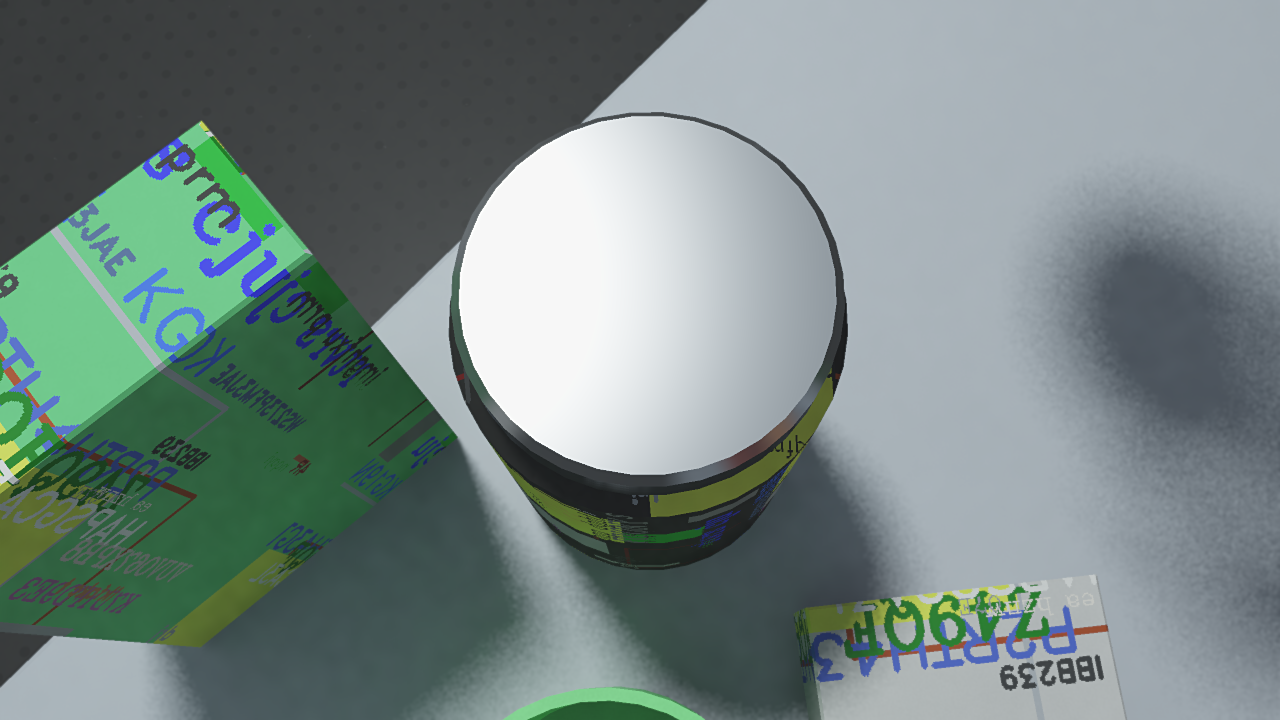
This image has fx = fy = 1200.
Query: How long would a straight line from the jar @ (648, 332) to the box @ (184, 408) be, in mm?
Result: Roughly 91 mm.
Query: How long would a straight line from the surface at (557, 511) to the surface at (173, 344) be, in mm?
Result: Roughly 100 mm.
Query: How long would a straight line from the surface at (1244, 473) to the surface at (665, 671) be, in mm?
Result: Roughly 192 mm.
